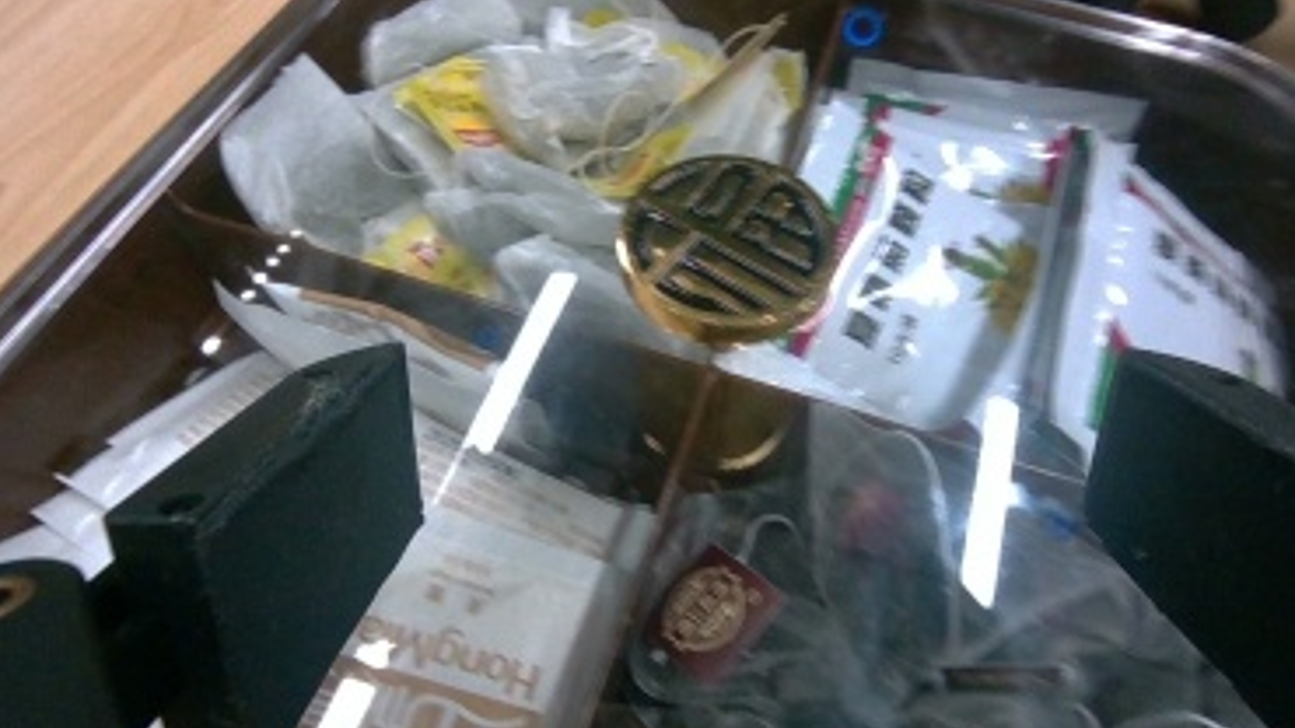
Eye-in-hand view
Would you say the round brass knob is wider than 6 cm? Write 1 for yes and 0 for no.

0

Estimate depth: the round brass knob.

11.1 cm

